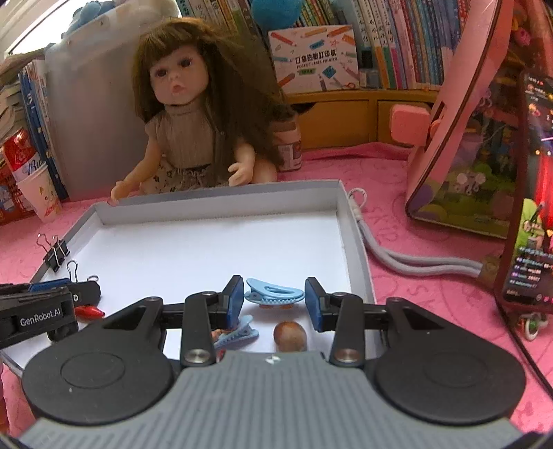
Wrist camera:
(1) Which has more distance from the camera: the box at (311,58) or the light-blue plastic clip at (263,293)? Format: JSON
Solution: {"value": "box"}
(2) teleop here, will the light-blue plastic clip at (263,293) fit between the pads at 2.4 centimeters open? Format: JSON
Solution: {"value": true}
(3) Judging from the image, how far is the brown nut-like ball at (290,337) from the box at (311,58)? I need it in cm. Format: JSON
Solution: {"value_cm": 33}
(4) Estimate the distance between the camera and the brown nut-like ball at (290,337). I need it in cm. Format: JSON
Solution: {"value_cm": 14}
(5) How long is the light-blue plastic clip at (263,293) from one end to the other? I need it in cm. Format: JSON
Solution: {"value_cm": 3}
